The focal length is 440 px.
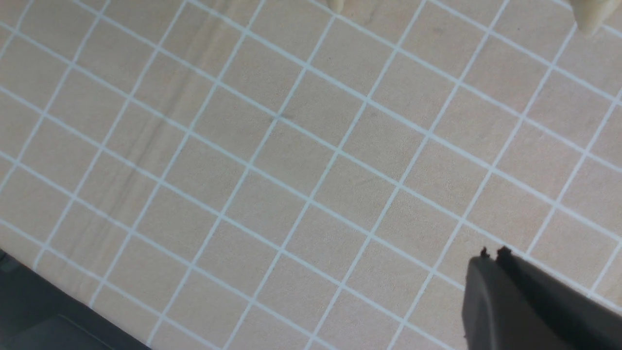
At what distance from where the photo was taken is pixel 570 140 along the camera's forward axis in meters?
0.303

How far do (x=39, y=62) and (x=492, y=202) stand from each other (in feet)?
1.115

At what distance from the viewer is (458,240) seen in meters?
0.304

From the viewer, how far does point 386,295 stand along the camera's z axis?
30.6 centimetres

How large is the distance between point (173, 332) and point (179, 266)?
47 mm

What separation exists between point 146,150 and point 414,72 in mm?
199

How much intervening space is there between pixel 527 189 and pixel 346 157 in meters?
0.126

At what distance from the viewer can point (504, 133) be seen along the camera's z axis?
305mm

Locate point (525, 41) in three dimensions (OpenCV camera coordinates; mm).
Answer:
(142, -98, 306)

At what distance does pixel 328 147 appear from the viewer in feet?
1.021

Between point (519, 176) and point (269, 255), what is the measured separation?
0.181m

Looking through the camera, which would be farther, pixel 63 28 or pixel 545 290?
pixel 63 28

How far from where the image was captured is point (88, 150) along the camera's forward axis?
32.0cm

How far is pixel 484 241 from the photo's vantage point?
303 mm

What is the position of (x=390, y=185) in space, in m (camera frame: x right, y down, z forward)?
(0.049, 0.002, 0.308)

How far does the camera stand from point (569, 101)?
0.996ft

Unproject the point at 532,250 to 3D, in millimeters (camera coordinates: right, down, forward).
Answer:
(144, 46, 302)

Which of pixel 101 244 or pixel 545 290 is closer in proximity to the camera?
pixel 545 290

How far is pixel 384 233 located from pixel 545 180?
115mm

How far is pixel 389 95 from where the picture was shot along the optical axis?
310mm
